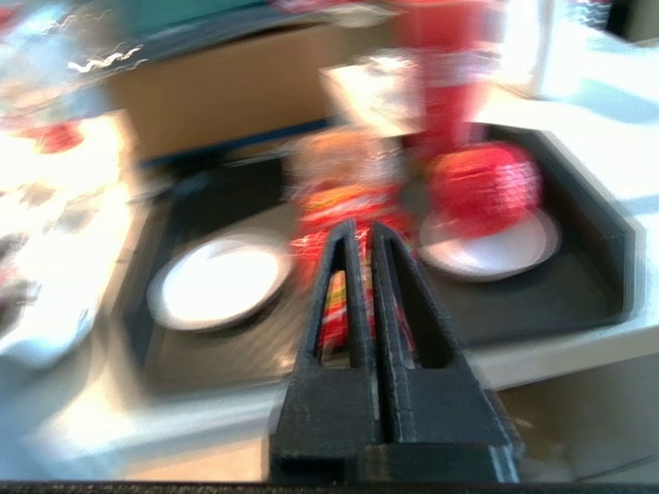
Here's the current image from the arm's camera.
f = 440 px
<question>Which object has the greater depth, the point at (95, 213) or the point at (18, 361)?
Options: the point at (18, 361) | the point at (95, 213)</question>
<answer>the point at (95, 213)</answer>
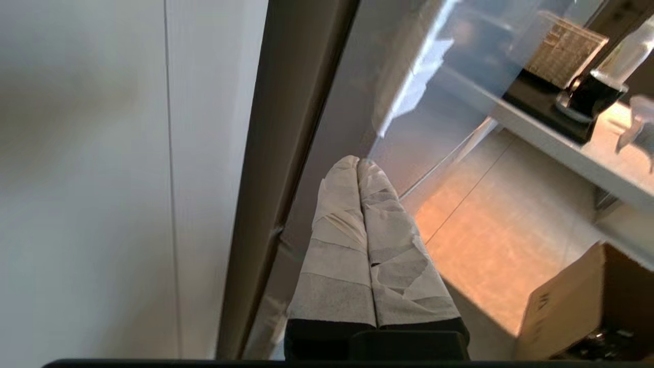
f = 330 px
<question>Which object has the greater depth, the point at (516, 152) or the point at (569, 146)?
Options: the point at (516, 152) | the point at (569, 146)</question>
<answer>the point at (516, 152)</answer>
